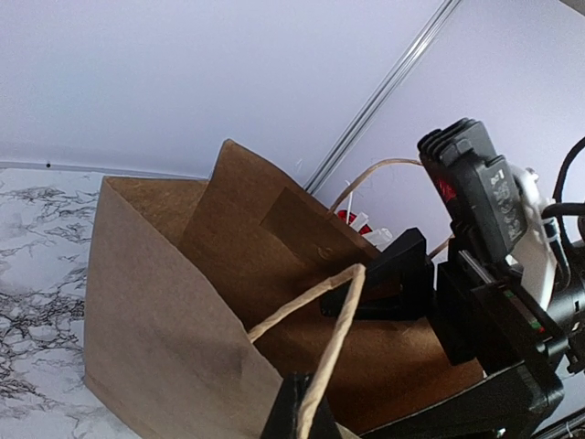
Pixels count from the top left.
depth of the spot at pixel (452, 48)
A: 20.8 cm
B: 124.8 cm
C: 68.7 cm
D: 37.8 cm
C: 68.7 cm

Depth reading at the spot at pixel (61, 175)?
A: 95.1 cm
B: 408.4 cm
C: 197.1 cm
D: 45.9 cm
D: 45.9 cm

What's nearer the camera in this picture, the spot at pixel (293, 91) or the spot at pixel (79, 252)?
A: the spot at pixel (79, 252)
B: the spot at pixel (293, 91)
A: the spot at pixel (79, 252)

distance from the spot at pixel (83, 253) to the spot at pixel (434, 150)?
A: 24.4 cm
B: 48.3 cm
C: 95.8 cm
B: 48.3 cm

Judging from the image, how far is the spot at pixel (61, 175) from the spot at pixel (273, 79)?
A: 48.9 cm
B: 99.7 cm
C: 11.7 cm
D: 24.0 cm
A: 48.9 cm

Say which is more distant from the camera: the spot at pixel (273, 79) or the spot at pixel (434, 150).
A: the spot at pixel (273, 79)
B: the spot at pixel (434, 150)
A: the spot at pixel (273, 79)

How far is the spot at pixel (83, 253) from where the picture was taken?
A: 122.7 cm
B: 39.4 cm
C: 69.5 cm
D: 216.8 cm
B: 39.4 cm

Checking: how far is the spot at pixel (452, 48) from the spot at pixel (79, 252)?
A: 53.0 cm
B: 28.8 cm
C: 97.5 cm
C: 97.5 cm

